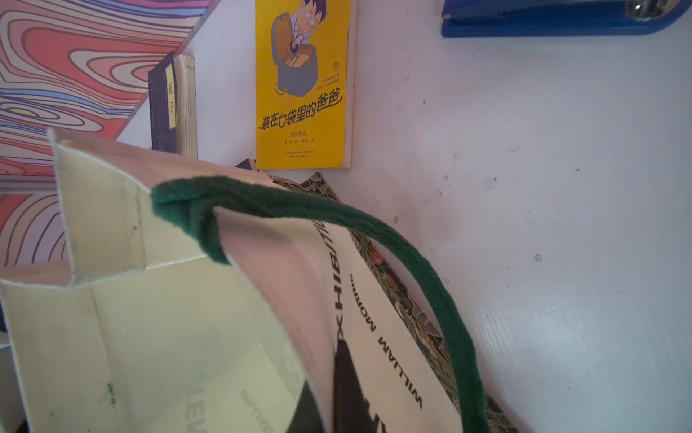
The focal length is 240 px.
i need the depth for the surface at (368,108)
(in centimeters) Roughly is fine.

28 cm

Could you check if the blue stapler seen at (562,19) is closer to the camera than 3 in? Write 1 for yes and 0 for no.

0

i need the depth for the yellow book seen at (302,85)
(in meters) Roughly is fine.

0.30 m

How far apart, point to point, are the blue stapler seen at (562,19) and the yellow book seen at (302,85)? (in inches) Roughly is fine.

10 in

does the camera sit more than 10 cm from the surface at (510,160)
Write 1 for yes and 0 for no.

1

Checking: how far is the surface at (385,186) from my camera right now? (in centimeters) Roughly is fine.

27 cm

